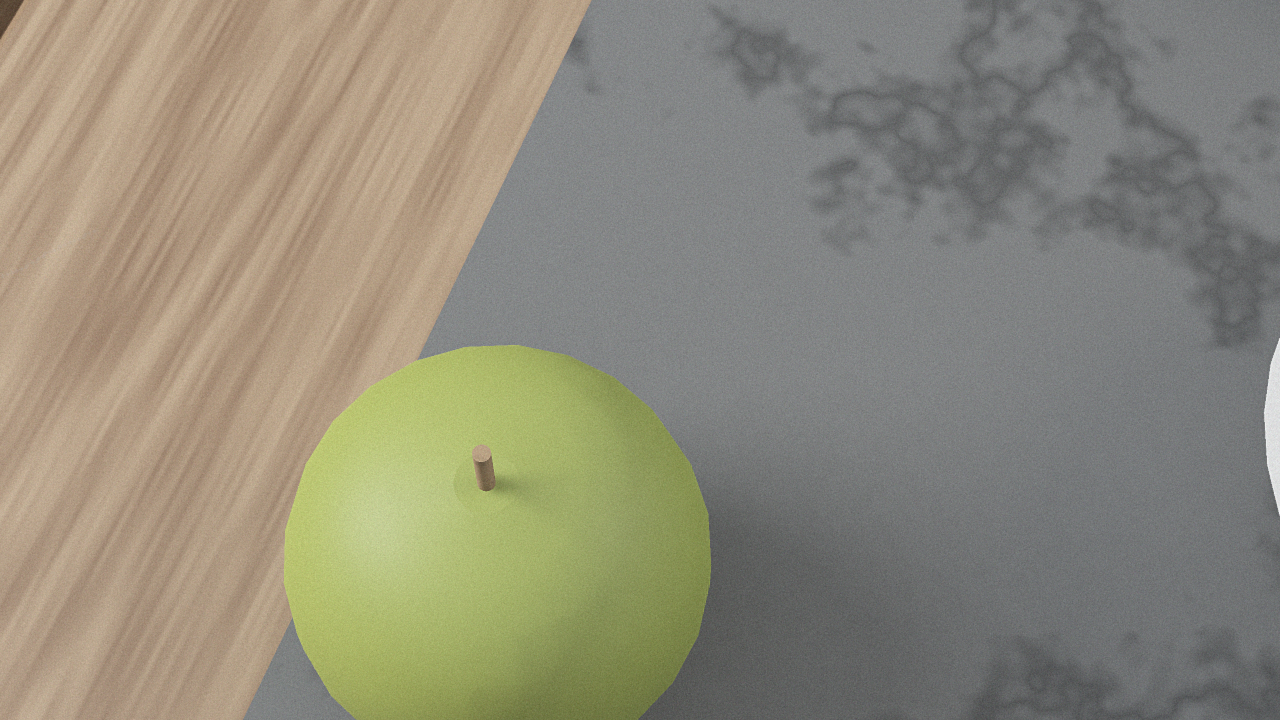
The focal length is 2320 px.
### Determine the distance from the surface at (490, 642) to the surface at (1189, 659).
roughly 118 mm

### Determine the distance from the surface at (534, 331) to the surface at (248, 5).
roughly 84 mm

### Determine the distance from the surface at (625, 429) to the surface at (351, 640).
roughly 48 mm

### Along the viewing direction, how far away is the surface at (644, 417)?
roughly 330 mm

### Okay, the surface at (248, 5) versus the surface at (351, 640): which one's closer to the camera?
the surface at (351, 640)

### For this image, determine the depth of the surface at (625, 429).
roughly 324 mm

### Find the depth of the surface at (1189, 659).
roughly 361 mm

